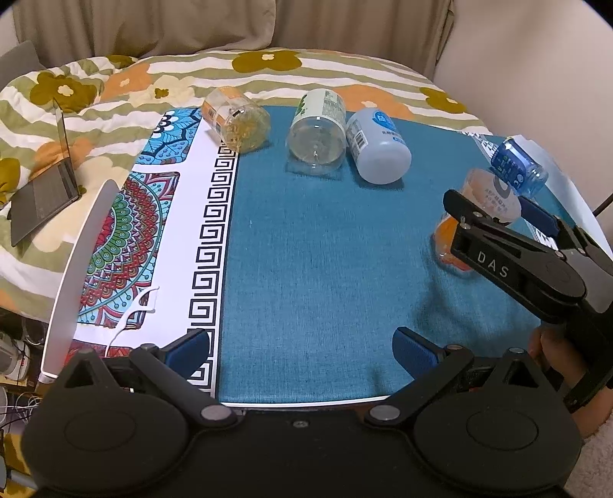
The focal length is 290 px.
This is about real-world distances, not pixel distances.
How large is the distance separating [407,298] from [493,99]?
47.18 inches

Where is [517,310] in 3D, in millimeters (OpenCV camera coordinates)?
(228, 47, 235)

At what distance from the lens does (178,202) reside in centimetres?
26.5

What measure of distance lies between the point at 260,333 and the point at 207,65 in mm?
1087

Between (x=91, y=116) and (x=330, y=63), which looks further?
(x=330, y=63)

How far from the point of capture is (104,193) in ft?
0.726

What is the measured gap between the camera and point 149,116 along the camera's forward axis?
2.181ft

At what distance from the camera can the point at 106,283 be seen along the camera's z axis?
0.664 feet

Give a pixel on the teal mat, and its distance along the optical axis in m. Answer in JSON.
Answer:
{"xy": [325, 268], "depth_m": 0.242}

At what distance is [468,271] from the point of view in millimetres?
255

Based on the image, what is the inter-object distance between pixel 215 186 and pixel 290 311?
0.157m

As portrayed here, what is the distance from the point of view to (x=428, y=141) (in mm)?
375

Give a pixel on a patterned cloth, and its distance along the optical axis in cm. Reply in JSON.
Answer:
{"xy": [153, 215], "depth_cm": 25.4}

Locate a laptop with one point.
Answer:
(45, 184)

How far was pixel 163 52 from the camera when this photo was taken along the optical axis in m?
1.023

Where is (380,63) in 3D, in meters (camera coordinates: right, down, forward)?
(0.354, -0.899, 1.002)

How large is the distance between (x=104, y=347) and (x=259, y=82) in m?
0.905

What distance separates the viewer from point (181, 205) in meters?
0.263

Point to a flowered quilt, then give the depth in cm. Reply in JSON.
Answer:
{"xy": [267, 69], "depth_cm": 84.3}

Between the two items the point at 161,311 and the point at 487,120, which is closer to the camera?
the point at 161,311

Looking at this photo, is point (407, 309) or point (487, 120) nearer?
point (407, 309)
